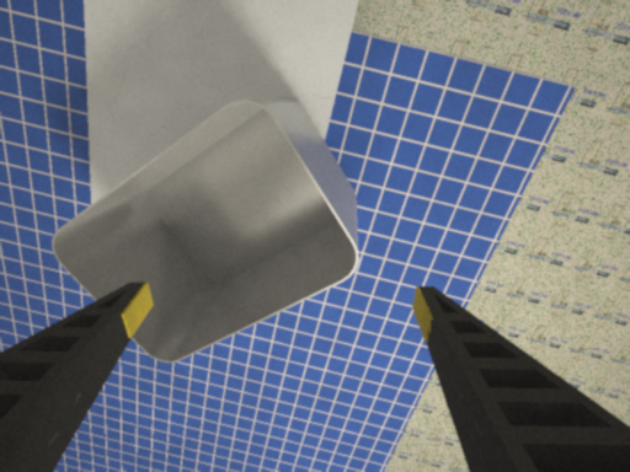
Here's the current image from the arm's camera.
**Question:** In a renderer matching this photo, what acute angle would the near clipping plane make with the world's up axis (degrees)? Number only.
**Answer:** 66

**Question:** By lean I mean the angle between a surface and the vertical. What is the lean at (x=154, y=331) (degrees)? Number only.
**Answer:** 0

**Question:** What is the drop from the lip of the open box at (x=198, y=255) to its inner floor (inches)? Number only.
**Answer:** 5.4

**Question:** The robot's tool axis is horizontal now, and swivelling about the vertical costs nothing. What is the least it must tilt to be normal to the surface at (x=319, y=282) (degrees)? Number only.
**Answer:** 0

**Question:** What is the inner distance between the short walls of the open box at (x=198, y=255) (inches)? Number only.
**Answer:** 8.3

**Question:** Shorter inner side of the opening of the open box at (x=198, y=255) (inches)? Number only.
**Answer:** 5.6

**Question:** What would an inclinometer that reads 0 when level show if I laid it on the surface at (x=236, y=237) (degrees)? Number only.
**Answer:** 0

